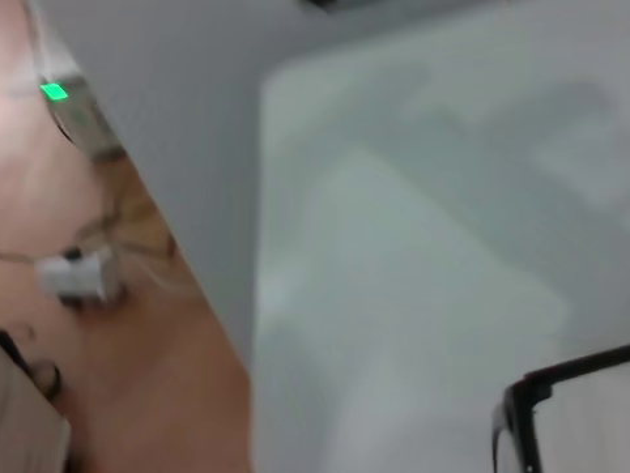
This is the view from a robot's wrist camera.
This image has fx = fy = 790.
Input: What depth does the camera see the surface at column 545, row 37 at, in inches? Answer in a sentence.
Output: The range from the camera to the surface at column 545, row 37 is 25 in.
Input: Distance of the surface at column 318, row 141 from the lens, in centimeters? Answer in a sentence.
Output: Seen from the camera, the surface at column 318, row 141 lies at a depth of 59 cm.
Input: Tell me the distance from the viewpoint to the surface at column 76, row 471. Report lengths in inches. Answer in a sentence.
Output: In this image, the depth of the surface at column 76, row 471 is roughly 51 in.
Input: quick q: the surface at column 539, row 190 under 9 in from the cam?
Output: Nope.
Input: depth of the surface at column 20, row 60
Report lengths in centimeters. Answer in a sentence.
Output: Measured from the camera, the surface at column 20, row 60 is 265 cm away.
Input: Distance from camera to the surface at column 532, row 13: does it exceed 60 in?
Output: Nope.
